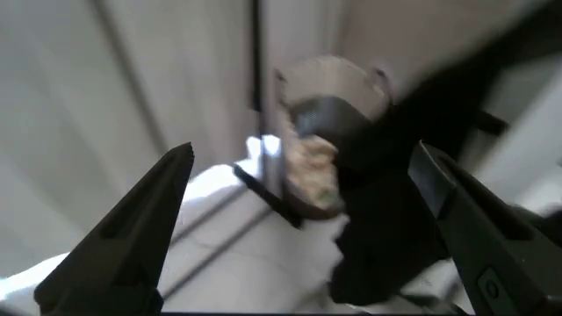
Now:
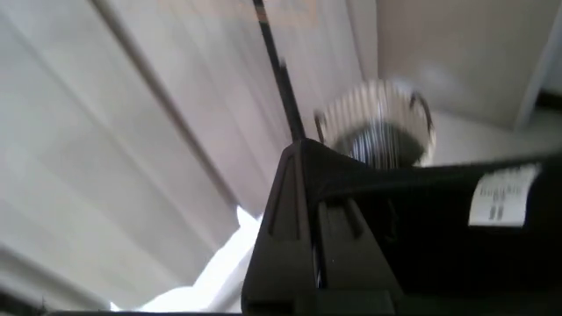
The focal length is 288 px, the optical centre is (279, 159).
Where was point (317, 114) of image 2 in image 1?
[279, 73]
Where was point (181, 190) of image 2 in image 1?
[109, 132]
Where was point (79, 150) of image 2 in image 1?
out of view
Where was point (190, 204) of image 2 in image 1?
[119, 151]
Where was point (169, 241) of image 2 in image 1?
[85, 190]
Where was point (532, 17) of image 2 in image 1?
[474, 35]
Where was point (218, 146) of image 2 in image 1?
[163, 89]
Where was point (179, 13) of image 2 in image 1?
out of view
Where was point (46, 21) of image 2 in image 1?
out of view
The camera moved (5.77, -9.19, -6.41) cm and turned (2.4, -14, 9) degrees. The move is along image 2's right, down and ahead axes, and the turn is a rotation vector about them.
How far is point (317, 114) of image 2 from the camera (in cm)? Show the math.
Match in image 1: (279, 73)
Lens distortion: small
Without the rotation = (279, 73) rotated by (-2.4, 14, -9) degrees = (337, 80)
Parallax in y = 80 - 114 = -34 px
Pixels from centre = 80 - 159 = -79 px
Depth = (focal length * move down - pixels from centre * move ahead) / parallax = (288 * (-9.19) - (-79) * (-6.41)) / (-34) = (-2646.72 - 506.39) / (-34) = -3153.11 / (-34) = 92.7 cm
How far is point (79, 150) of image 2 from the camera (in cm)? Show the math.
Match in image 1: out of view, so can't triangulate
Estimated depth ~ 75.6 cm
